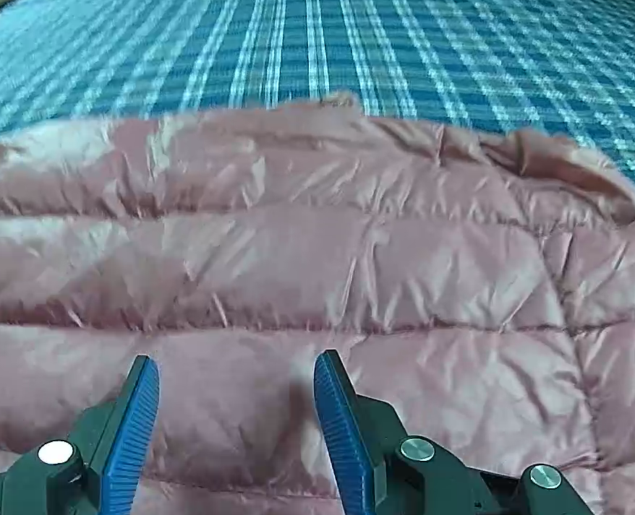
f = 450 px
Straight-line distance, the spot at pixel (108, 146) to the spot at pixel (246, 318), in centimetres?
Best guess: 12.2 cm.
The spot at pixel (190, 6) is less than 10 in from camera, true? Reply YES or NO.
NO
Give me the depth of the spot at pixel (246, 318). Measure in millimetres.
Estimated at 153 mm.
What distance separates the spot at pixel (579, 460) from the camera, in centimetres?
Estimated at 12.4 cm.
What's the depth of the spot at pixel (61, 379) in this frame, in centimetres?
The depth is 14.0 cm.
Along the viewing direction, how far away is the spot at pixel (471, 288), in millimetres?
It's about 160 mm away.
